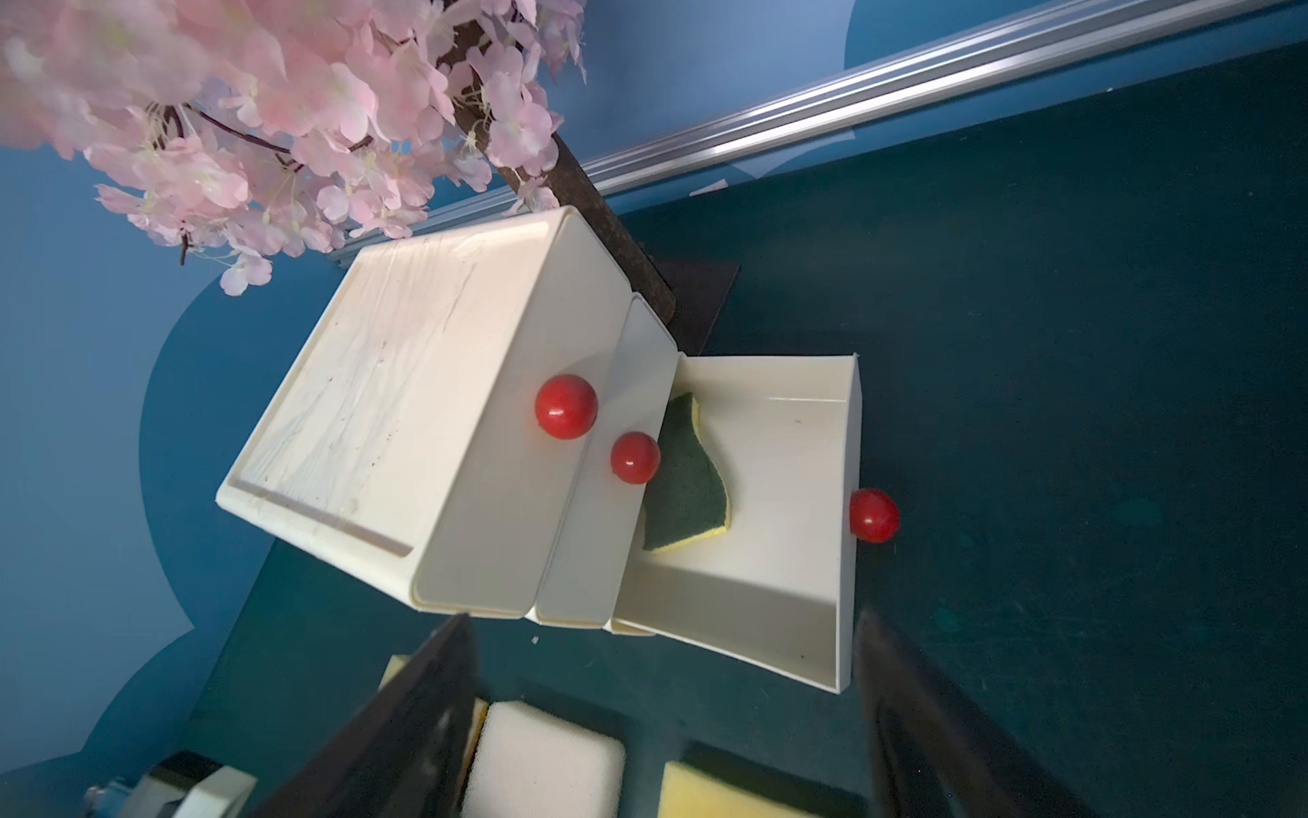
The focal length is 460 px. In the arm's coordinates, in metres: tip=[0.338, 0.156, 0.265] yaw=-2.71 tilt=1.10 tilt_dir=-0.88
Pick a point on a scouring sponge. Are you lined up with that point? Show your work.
Scouring sponge: pixel (686, 488)
Spot straight below the gripper: (824, 688)
Gap right in the picture ≈ -0.083 m
Gap up in the picture ≈ 0.125 m
Picture right, in the arm's axes = (cos(yaw), sin(yaw)) = (cos(-2.71), sin(-2.71)) = (-0.908, -0.418)
Picture up, in the arm's axes = (-sin(yaw), cos(yaw)) = (0.418, -0.908)
Move = gap right × picture right + gap up × picture up = -0.083 × (-0.908, -0.418) + 0.125 × (0.418, -0.908) = (0.128, -0.079) m
Target = tip + move = (0.338, 0.156) + (0.128, -0.079) = (0.466, 0.077) m
Length of the move = √(0.128² + (-0.079)²) = 0.150 m
Lined up (within 0.02 m)? 0.150 ≥ 0.02, so no
